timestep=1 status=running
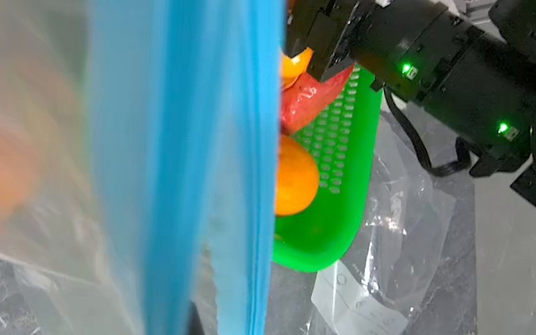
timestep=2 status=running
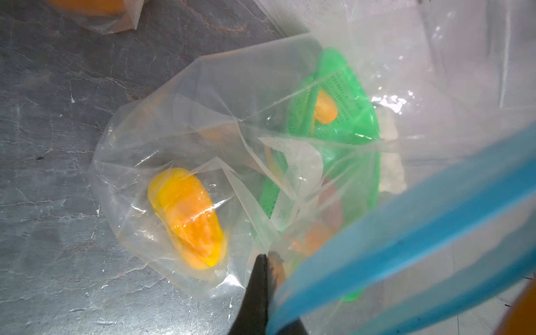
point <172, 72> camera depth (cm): 24
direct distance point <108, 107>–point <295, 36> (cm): 37
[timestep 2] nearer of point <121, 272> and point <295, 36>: point <121, 272>
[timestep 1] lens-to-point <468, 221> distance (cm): 78
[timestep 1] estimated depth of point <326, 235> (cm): 38
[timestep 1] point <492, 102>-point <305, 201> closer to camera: point <492, 102>
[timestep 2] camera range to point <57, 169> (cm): 17
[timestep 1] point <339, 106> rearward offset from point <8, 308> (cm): 14
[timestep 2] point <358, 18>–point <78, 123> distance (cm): 48
